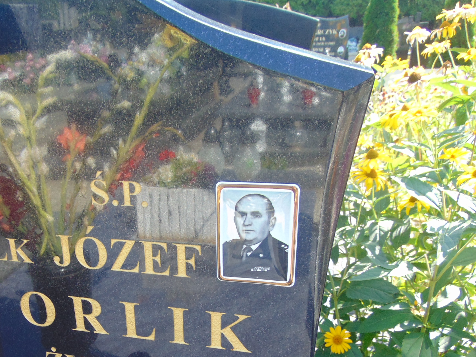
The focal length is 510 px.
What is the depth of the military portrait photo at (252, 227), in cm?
57.8
